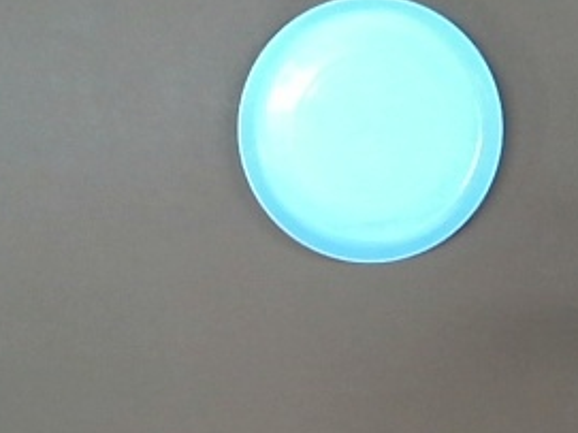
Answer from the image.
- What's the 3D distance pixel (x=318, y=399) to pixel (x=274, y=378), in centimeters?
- That's roughly 3.8 centimeters.
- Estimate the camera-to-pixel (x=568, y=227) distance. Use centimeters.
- Looks like 58.6 centimeters.
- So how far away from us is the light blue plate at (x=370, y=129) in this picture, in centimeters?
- It's about 59.2 centimeters away.
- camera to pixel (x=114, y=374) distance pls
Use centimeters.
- Around 64.4 centimeters.
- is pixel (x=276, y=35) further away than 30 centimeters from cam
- yes
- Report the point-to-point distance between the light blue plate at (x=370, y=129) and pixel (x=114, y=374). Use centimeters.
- The distance is about 27.0 centimeters.
